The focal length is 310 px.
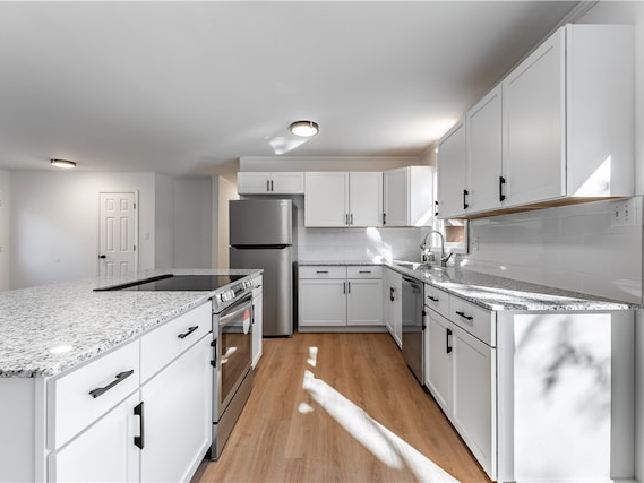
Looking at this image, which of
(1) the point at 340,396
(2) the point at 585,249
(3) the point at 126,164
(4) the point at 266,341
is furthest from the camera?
(3) the point at 126,164

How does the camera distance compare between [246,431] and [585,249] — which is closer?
[585,249]

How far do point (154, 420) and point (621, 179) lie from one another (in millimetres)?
2112

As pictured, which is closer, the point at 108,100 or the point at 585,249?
the point at 585,249

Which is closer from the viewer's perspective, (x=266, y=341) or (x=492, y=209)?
(x=492, y=209)

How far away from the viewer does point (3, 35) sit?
196 cm

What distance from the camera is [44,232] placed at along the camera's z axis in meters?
5.74

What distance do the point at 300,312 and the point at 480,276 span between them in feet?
7.45

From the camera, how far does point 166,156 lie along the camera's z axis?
470 cm

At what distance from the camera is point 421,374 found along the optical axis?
2.29 metres

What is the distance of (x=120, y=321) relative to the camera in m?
1.02

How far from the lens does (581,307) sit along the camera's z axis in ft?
4.21

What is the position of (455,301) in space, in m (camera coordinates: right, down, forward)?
(0.74, 0.33, 1.71)

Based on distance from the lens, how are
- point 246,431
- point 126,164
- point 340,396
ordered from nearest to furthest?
point 246,431
point 340,396
point 126,164

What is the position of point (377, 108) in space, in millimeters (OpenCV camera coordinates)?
(522, -1244, 2895)

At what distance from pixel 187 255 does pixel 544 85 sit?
6355mm

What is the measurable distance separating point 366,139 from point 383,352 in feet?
8.08

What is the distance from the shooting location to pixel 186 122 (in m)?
3.35

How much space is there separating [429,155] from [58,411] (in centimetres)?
429

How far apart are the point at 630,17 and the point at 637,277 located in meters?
1.16

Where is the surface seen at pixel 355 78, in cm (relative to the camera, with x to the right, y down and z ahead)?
(26, -124, 238)

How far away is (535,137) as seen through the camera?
1480 millimetres

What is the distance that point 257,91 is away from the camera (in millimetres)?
2593
